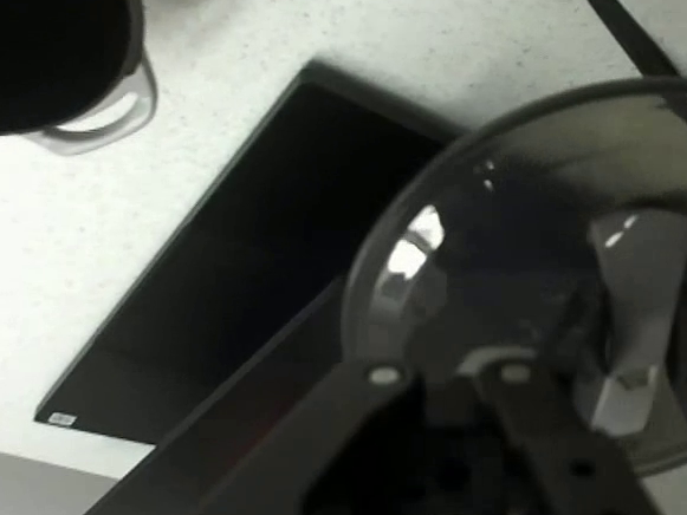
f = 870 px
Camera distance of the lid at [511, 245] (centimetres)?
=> Around 16.7 cm.
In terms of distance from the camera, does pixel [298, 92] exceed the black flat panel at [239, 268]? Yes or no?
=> No.
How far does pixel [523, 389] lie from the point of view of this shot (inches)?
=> 4.7 in, roughly.
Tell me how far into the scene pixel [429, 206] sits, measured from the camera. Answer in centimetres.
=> Close to 16.4 cm.
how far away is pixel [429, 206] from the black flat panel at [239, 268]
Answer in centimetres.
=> Looks like 31.0 cm.
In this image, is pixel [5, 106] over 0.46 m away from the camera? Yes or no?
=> No.
